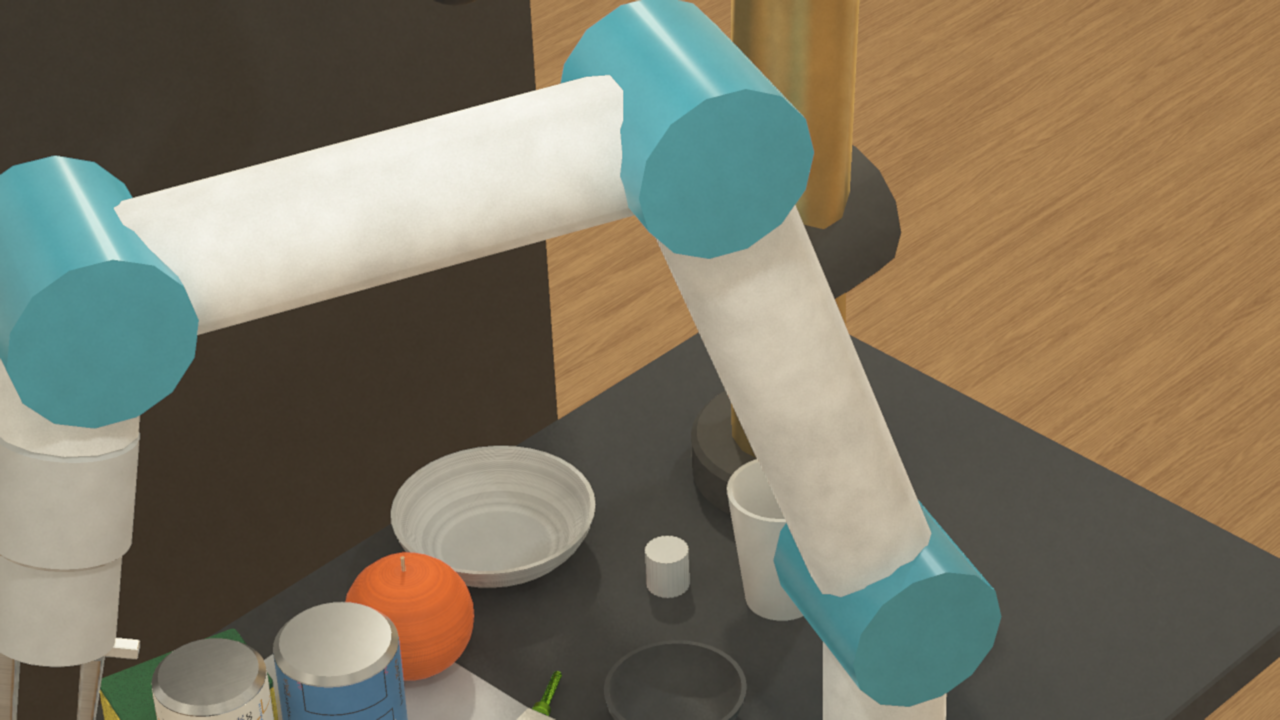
Could you tell me how far apart the bolt near (548, 695) and the surface at (133, 179) really are in metres? approx. 0.49m
How far is the bowl near (495, 513) from where the picture was taken in metres? approx. 2.10m
Along the viewing direction, how far away is the surface at (910, 176) in metres? approx. 3.73m
Please report the distance between the lens and the surface at (389, 647). I need it in metres. approx. 1.84m
